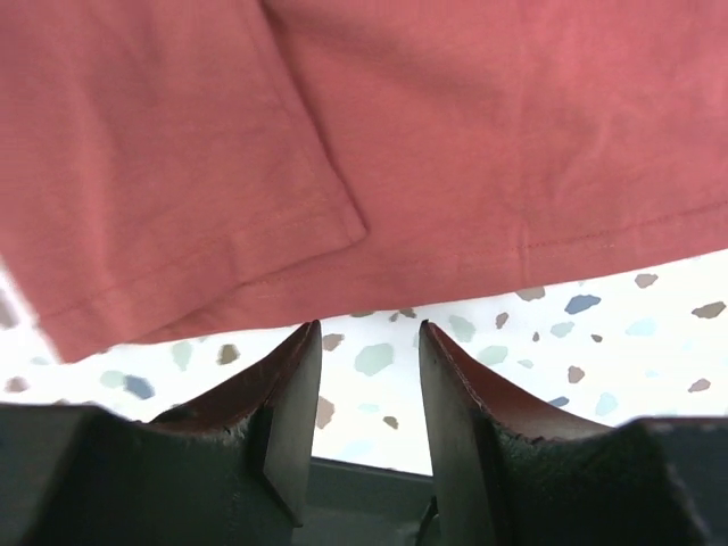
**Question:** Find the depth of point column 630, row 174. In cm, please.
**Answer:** Close to 17.7 centimeters.

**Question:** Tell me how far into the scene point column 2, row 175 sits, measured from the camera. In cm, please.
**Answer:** The depth is 17.1 centimeters.

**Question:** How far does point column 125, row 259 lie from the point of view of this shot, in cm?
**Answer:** Approximately 18.7 centimeters.

